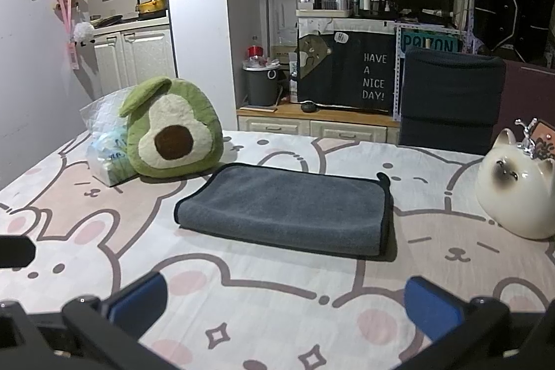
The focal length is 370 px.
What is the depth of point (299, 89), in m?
2.37
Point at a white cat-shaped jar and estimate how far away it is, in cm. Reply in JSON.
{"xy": [525, 192], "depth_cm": 44.6}
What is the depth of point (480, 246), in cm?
46.4
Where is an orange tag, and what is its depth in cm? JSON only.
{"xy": [549, 141], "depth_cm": 46.1}
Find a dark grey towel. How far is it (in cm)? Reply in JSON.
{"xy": [272, 206], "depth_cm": 55.2}
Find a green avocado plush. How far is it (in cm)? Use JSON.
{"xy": [173, 121], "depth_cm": 62.9}
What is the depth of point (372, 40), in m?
2.04
